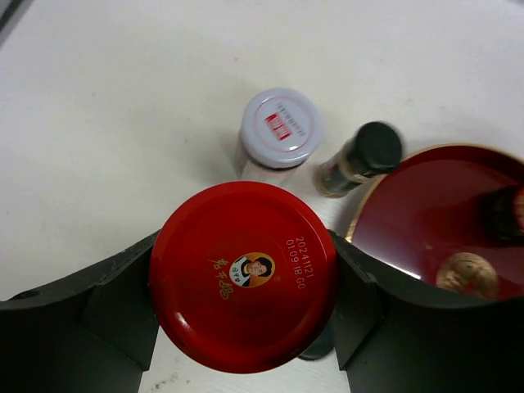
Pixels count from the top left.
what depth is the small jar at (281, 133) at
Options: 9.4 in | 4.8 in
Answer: 9.4 in
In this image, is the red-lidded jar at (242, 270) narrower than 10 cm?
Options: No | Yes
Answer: Yes
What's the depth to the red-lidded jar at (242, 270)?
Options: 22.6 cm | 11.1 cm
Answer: 11.1 cm
